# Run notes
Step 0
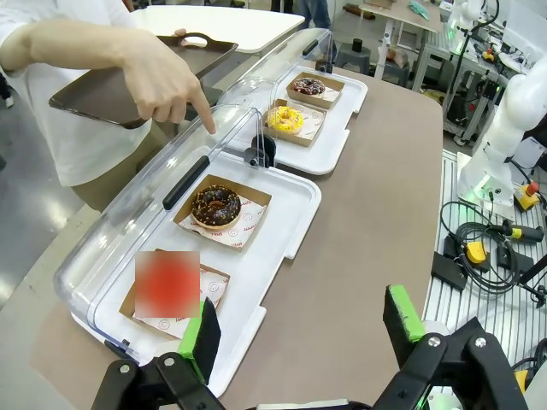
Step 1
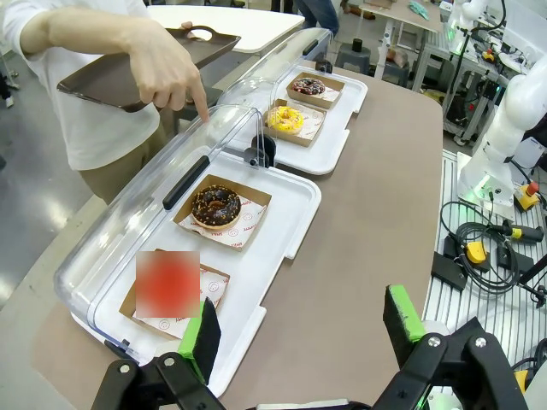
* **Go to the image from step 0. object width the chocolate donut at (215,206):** 93 mm
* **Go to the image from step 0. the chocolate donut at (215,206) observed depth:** 568 mm
